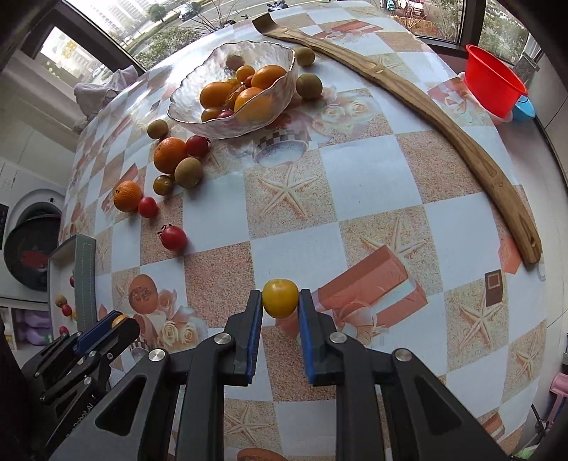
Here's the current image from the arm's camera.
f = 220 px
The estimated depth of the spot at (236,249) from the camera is 0.17 m.
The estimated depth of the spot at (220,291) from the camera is 0.16 m.
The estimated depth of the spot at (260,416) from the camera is 0.13 m.
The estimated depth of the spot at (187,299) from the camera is 0.17 m.
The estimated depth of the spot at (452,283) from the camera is 0.11 m.
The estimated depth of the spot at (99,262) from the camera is 0.23 m.
